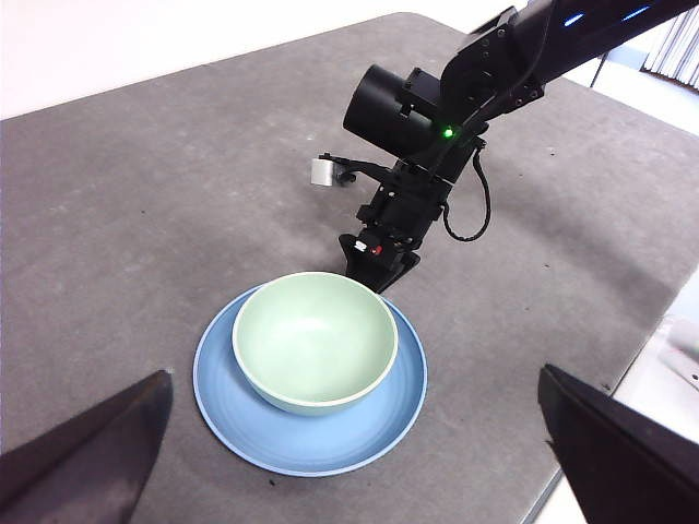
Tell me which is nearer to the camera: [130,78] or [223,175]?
[223,175]

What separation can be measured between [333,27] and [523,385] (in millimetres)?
846

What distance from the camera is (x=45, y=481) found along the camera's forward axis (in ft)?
0.260

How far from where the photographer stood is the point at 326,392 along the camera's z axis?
0.437 m

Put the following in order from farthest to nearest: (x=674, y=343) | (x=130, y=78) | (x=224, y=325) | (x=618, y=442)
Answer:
1. (x=130, y=78)
2. (x=674, y=343)
3. (x=224, y=325)
4. (x=618, y=442)

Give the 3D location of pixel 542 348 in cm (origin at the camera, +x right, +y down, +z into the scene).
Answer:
(18.5, 8.6, 49.9)

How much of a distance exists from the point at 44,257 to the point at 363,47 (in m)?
0.704

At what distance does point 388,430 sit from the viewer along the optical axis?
1.363 ft

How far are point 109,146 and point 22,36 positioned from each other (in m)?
0.171

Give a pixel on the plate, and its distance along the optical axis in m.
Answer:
(316, 447), 0.404 m

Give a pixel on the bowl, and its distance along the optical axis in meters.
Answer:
[314, 341], 0.471 meters

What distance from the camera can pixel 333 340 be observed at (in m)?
0.472

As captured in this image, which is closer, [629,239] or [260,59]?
[629,239]

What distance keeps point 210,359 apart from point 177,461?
90 millimetres

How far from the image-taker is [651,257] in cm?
61.8

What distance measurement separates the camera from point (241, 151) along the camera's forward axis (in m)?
0.685

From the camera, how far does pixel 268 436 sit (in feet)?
1.332

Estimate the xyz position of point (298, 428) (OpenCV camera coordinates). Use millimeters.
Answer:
(-49, 138, 413)

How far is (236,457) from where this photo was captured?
0.393 m
